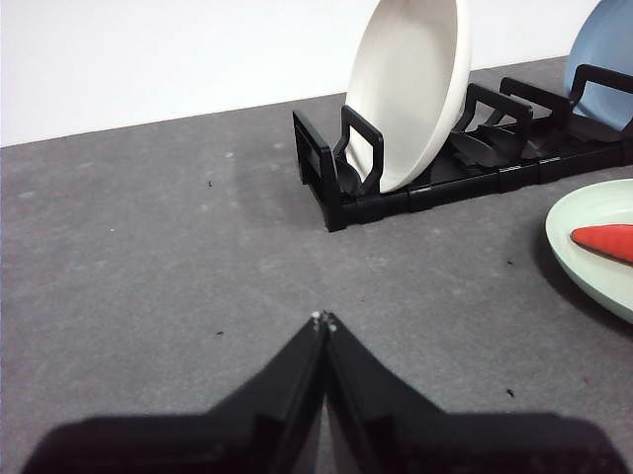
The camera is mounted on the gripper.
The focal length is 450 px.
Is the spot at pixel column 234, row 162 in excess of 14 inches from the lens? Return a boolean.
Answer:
True
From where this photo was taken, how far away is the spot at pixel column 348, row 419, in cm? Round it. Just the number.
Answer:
9
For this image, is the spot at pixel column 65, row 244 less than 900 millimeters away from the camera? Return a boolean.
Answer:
True
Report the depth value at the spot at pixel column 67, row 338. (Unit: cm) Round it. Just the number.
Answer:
31
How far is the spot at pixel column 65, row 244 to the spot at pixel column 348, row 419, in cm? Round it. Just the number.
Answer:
42
